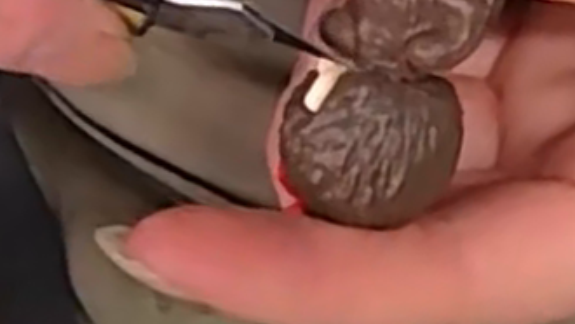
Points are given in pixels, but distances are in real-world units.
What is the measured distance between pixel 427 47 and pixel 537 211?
0.100 ft

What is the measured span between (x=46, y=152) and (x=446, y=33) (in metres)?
0.169

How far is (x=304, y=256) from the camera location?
168 mm

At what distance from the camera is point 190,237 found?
0.547 feet

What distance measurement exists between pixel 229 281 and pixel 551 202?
46mm

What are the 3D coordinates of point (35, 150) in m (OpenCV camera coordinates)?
(-0.060, -0.003, 0.309)

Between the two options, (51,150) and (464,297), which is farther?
(51,150)

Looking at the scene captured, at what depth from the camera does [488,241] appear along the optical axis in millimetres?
173

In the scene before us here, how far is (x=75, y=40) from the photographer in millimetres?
169

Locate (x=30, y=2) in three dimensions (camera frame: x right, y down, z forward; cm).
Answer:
(-3.3, -2.0, 16.3)

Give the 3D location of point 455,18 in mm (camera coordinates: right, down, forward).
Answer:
(22, -19, 161)

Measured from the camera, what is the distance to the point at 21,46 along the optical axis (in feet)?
0.546

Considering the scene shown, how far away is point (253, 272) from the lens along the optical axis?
0.166 meters

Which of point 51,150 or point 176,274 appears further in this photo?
point 51,150

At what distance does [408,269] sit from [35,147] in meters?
0.159

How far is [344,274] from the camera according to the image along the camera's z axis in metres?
0.168

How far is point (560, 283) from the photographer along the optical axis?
0.173 m

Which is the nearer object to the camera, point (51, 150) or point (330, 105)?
point (330, 105)

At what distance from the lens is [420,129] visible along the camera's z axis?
0.544 feet
